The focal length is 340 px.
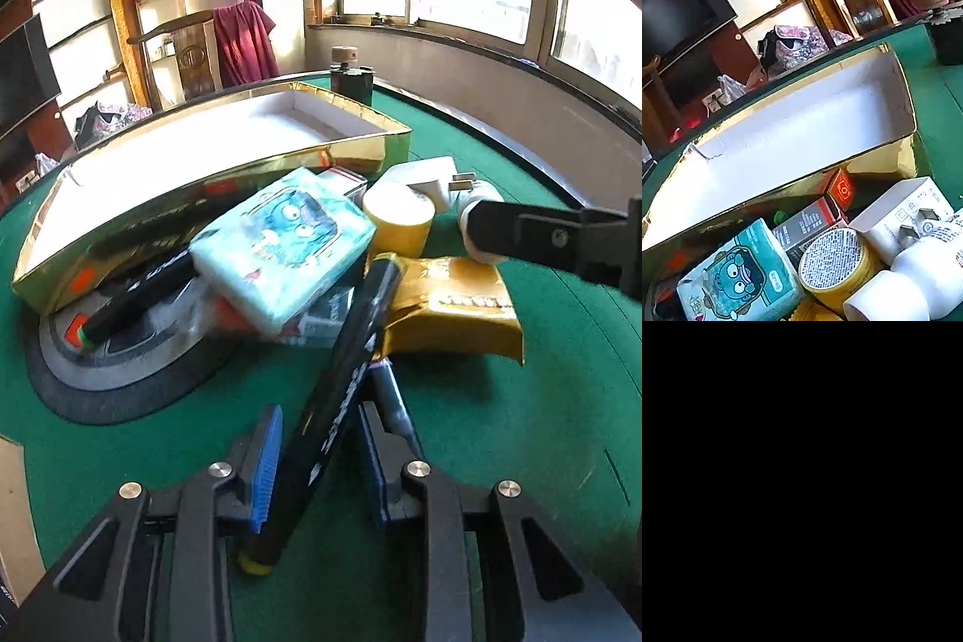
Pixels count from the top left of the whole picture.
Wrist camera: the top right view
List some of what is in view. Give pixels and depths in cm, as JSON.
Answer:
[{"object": "gold box", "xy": [796, 153], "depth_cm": 35.2}, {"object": "white bottle", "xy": [932, 273], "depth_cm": 11.6}]

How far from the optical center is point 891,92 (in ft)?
1.133

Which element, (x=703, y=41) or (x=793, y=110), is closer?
(x=793, y=110)

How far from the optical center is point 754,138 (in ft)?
1.492

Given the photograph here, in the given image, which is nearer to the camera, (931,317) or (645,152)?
(931,317)

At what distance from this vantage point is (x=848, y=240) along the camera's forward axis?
0.552 ft

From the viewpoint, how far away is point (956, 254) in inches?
4.76

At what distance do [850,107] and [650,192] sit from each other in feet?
1.400

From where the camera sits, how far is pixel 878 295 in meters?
0.114

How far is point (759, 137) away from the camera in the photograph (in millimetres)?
451

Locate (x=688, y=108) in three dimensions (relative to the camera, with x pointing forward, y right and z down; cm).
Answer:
(245.8, -88.7, -42.2)

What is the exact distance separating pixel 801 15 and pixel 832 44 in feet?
3.206

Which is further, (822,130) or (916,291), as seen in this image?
(822,130)

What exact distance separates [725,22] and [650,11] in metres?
0.563

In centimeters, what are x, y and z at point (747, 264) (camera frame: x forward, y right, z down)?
(18.6, -3.3, 5.8)

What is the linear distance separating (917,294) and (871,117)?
23.6cm

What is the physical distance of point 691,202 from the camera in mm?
420

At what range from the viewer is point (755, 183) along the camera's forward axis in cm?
34.9
